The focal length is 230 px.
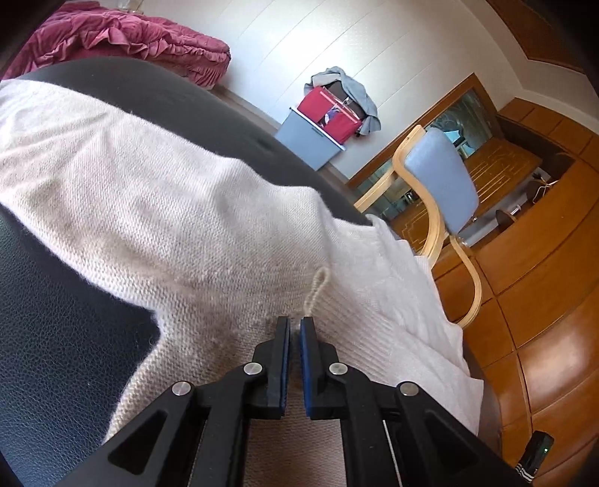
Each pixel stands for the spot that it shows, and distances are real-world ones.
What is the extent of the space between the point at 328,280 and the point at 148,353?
0.413 ft

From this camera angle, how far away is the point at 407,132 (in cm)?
189.7

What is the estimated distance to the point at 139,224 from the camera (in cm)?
9.2

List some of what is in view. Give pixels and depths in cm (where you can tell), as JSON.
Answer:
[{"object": "crimson ruffled bedspread", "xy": [124, 38]}, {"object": "black leather seat", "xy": [49, 337]}, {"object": "grey bin", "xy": [310, 138], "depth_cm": 177.4}, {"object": "beige knit sweater", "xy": [157, 210], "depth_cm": 10.6}]

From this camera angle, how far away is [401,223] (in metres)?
2.68

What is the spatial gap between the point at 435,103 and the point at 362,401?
270.1 centimetres

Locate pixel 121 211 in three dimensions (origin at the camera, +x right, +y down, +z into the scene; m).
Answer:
(-0.087, -0.026, 0.088)

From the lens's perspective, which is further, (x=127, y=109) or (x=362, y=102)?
(x=362, y=102)

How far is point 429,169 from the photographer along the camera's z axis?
636 millimetres

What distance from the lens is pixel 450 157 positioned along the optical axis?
61.0 cm

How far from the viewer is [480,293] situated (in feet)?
2.15

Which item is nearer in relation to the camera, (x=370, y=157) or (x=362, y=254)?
(x=362, y=254)

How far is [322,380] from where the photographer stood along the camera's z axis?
73 mm

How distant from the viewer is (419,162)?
0.62 m

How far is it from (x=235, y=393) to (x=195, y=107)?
0.960 feet

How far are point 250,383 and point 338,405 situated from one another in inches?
1.17

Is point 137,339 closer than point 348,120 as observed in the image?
Yes

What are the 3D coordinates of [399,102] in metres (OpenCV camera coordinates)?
(1.036, -1.588, 1.708)
